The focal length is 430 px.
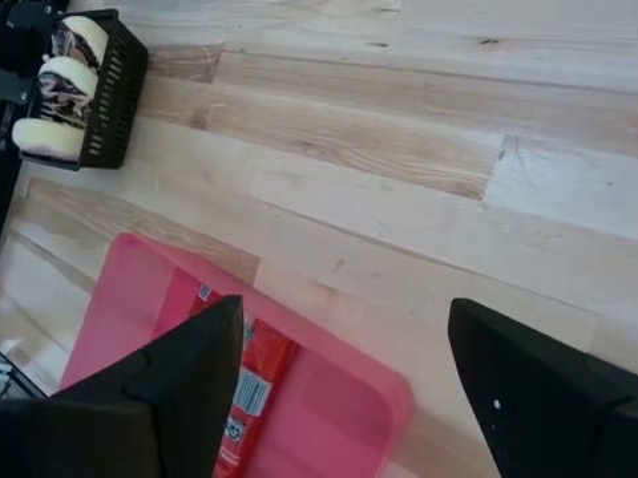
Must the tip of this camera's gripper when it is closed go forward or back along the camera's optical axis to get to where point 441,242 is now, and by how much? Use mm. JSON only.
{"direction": "forward", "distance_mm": 175}

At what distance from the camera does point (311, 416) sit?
31.1 cm

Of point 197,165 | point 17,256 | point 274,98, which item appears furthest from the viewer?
point 17,256

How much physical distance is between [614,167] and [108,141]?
1.377 feet

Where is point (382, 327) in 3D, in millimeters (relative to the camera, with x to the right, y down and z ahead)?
(43, 61, 297)

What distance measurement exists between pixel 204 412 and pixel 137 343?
0.349 m

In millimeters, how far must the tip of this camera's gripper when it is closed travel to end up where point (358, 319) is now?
201

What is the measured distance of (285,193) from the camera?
346 millimetres

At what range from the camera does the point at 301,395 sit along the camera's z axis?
317 mm

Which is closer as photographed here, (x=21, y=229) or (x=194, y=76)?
(x=194, y=76)

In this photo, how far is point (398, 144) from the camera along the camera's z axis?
307 millimetres

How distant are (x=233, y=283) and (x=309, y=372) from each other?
0.089 metres

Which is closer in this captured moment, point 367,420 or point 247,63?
point 367,420

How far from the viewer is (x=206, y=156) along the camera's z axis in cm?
39.1

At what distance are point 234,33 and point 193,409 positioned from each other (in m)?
0.391

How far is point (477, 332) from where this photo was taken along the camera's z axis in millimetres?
91

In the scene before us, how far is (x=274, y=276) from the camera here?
342 mm

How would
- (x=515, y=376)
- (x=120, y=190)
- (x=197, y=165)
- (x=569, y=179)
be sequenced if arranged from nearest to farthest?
(x=515, y=376), (x=569, y=179), (x=197, y=165), (x=120, y=190)

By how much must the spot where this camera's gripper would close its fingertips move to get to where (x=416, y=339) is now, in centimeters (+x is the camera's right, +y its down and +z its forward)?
(5.6, 4.7, 17.6)

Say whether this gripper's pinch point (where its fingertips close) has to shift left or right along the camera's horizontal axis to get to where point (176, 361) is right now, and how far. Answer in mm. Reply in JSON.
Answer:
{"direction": "left", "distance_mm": 31}

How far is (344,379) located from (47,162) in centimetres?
34.3

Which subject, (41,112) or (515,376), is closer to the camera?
(515,376)

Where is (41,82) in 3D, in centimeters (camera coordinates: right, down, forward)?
(-27.1, -15.3, 41.3)

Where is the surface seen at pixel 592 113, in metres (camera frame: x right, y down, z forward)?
(0.158, -0.073, 0.253)

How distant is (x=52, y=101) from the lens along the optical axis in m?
0.410

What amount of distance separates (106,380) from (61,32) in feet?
1.533

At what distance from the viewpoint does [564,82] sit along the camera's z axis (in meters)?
0.262
